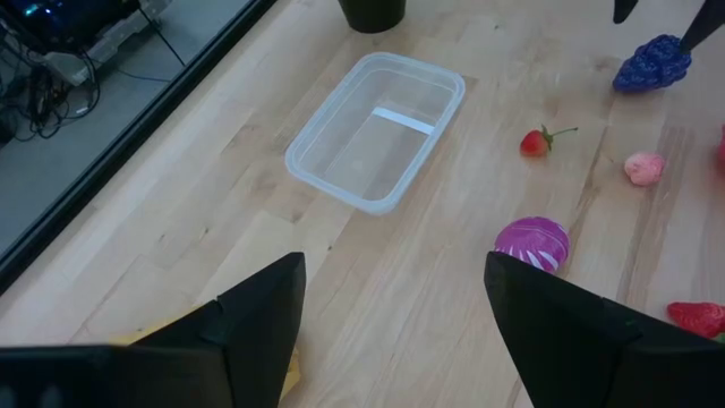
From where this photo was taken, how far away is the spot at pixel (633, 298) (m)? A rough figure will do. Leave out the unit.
0.29
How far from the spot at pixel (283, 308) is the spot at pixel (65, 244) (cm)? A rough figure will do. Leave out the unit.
46
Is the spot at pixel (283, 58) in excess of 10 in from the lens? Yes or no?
yes
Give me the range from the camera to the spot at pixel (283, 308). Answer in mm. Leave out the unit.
85
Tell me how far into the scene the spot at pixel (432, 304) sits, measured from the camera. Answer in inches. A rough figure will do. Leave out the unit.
12
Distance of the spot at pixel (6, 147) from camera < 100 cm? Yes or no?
no
